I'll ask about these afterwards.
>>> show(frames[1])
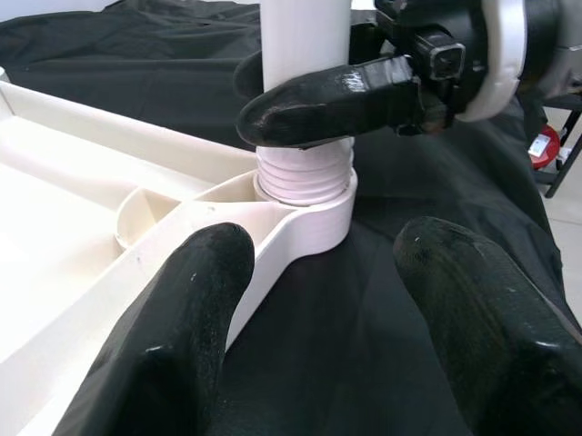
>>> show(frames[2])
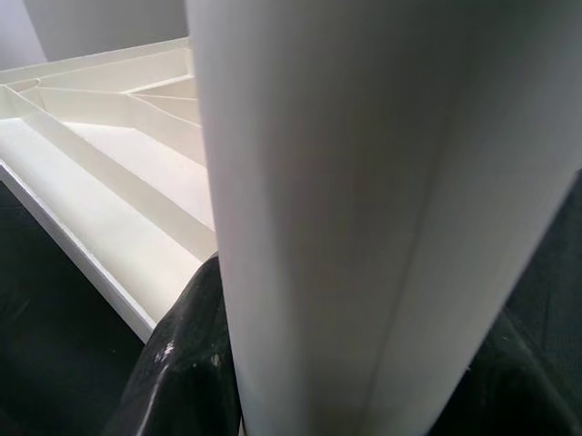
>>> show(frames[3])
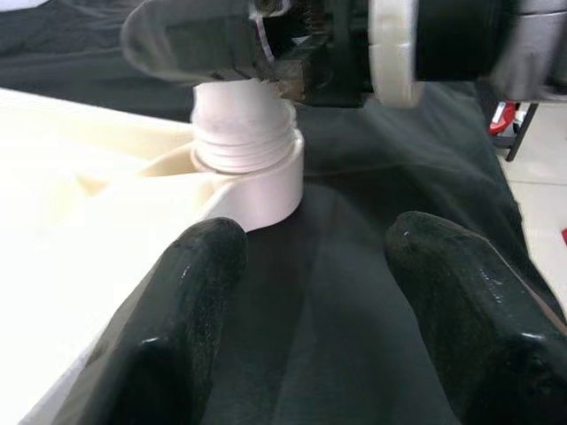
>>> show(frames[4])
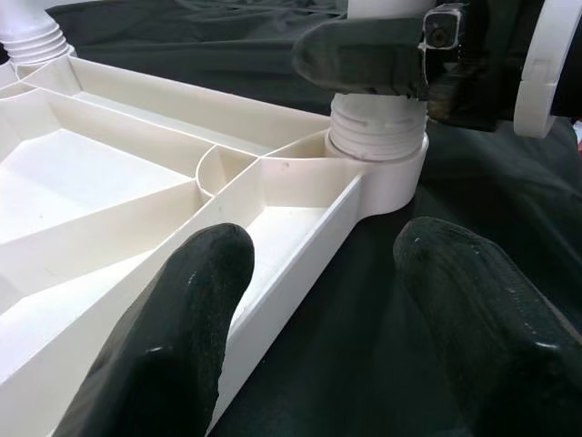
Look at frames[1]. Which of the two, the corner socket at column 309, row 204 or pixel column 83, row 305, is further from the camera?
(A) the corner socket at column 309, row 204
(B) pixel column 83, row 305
A
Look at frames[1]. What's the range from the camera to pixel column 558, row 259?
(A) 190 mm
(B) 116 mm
A
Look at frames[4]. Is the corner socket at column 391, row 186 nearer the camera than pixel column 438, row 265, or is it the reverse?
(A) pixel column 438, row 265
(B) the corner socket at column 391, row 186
A
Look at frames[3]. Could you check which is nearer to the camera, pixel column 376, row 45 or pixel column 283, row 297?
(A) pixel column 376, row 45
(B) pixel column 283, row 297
A
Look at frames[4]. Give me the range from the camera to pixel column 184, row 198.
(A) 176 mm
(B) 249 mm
A
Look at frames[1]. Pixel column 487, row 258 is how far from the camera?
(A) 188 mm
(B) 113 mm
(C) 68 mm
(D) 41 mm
C
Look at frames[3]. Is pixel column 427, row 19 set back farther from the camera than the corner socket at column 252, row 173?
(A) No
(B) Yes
A
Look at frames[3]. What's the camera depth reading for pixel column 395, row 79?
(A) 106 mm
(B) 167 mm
A
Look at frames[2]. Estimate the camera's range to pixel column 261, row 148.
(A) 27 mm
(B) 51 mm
B
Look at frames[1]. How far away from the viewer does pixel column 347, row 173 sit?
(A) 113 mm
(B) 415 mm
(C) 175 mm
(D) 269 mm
C
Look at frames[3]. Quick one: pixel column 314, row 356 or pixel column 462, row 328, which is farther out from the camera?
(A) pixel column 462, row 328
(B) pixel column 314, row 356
B
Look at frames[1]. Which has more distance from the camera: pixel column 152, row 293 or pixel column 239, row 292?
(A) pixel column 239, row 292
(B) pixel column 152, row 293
A
